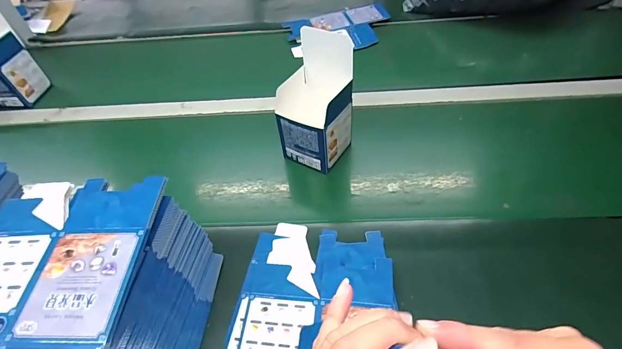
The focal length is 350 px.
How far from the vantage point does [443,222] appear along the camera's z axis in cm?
45.2

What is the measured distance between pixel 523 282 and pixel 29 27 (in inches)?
44.40

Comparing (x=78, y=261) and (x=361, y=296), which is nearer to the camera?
(x=78, y=261)

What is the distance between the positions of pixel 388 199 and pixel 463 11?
1.743 ft

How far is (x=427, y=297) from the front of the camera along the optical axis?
15.79 inches

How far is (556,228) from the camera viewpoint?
16.35 inches

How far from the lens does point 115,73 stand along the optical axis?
0.762 metres

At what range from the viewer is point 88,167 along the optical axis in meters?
0.781

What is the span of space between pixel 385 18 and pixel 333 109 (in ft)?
1.419

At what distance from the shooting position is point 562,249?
403 millimetres

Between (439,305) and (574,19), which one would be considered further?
(574,19)

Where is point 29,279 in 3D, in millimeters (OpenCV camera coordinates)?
(-229, 85, 283)

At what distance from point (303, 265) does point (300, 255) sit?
1.6 cm

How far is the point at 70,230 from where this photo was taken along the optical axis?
30.6 centimetres

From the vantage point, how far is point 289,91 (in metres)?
0.495

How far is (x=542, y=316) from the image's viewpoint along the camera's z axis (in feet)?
1.238

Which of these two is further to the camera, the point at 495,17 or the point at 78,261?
the point at 495,17

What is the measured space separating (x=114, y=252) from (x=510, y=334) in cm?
28.6

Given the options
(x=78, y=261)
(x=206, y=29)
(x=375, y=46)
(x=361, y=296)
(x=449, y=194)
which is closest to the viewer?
(x=78, y=261)

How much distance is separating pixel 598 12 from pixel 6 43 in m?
1.185

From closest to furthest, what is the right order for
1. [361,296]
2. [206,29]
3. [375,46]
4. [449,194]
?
[361,296], [449,194], [375,46], [206,29]

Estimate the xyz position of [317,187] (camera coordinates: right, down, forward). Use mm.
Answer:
(11, 20, 557)

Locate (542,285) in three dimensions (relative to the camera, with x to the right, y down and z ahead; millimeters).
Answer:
(260, 125, 392)
